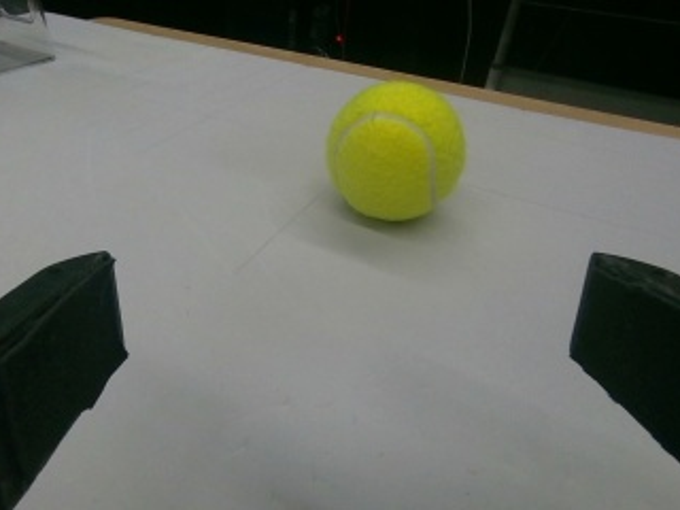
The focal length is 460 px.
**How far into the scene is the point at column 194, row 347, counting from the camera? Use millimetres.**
168

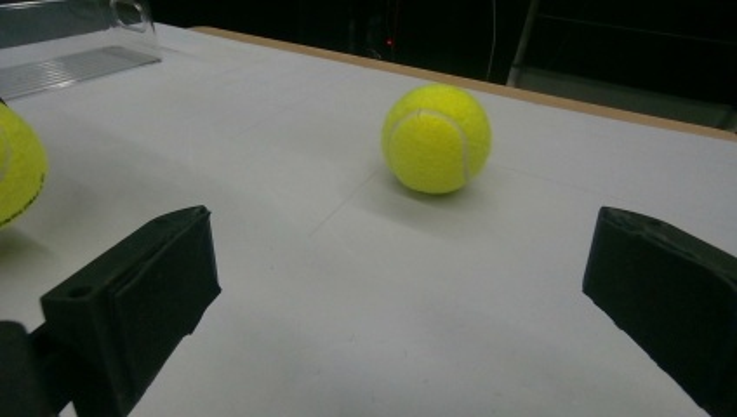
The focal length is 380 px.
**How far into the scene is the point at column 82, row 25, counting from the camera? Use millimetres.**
354

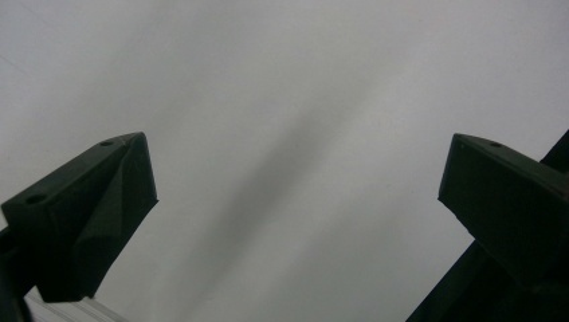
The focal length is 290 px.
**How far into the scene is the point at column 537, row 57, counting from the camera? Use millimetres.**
183

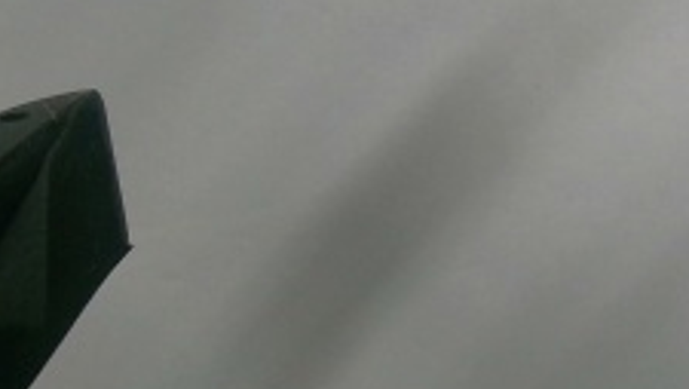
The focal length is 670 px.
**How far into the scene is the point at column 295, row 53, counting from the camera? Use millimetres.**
163

